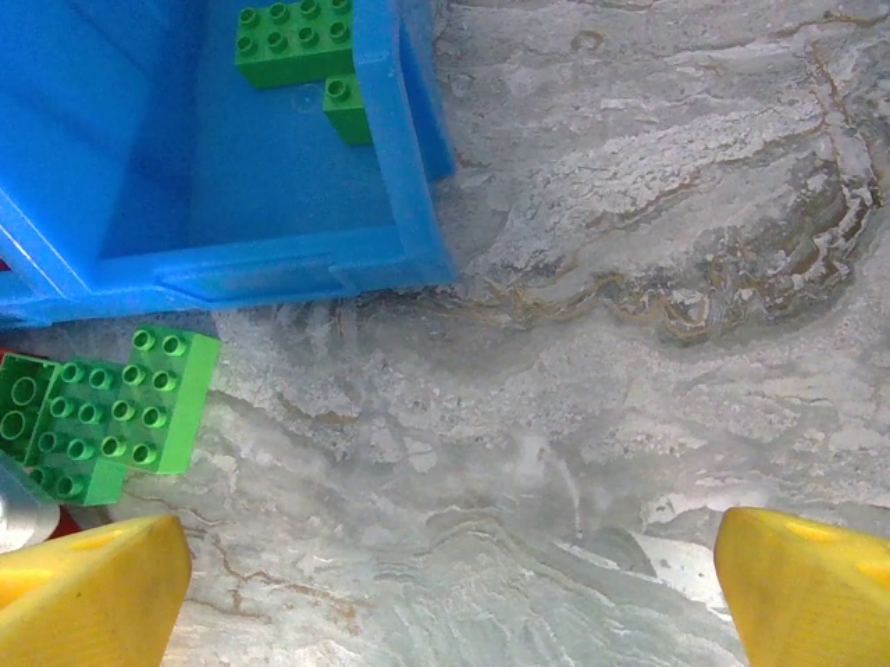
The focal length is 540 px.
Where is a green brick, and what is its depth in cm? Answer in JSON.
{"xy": [168, 374], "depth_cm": 23.6}
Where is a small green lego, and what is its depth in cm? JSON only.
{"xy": [25, 375], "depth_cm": 25.7}
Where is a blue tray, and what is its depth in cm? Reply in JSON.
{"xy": [168, 186], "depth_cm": 26.2}
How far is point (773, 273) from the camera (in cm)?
21.9
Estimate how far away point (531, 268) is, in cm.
23.9
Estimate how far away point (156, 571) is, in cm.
8.4
